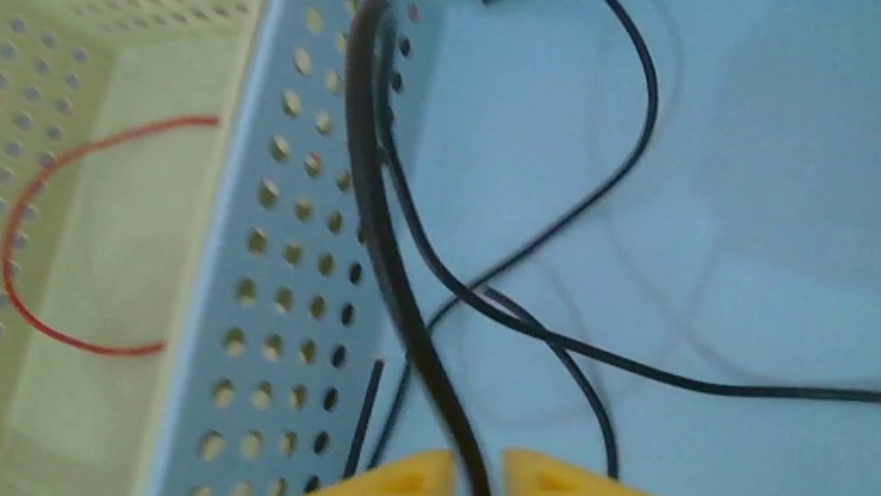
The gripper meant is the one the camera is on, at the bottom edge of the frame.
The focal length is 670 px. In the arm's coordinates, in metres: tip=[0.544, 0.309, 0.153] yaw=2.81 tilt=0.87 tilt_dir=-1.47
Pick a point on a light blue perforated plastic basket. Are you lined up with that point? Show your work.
Light blue perforated plastic basket: at (810, 226)
Spot straight below the gripper: (664, 461)
Error right in the picture ≈ 0.049 m
Error up in the picture ≈ 0.066 m
Picture right, in the arm's axes = (cos(yaw), sin(yaw)) = (cos(2.81), sin(2.81)) = (-0.946, 0.326)
Picture up, in the arm's axes = (-sin(yaw), cos(yaw)) = (-0.326, -0.946)
Move = error right × picture right + error up × picture up = 0.049 × (-0.946, 0.326) + 0.066 × (-0.326, -0.946) = (-0.068, -0.046) m
Goal = tip + move = (0.544, 0.309) + (-0.068, -0.046) = (0.476, 0.263) m
Length of the move = √((-0.068)² + (-0.046)²) = 0.082 m
Lined up (within 0.02 m)? 0.082 ≥ 0.02, so no
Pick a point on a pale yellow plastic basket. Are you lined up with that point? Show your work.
Pale yellow plastic basket: at (102, 22)
Spot straight below the gripper: (664, 461)
Error right in the picture ≈ -0.261 m
Error up in the picture ≈ 0.215 m
Picture right, in the arm's axes = (cos(yaw), sin(yaw)) = (cos(2.81), sin(2.81)) = (-0.946, 0.326)
Picture up, in the arm's axes = (-sin(yaw), cos(yaw)) = (-0.326, -0.946)
Move = error right × picture right + error up × picture up = -0.261 × (-0.946, 0.326) + 0.215 × (-0.326, -0.946) = (0.177, -0.288) m
Goal = tip + move = (0.544, 0.309) + (0.177, -0.288) = (0.721, 0.021) m
Length of the move = √(0.177² + (-0.288)²) = 0.338 m
Lined up (within 0.02 m)? 0.338 ≥ 0.02, so no
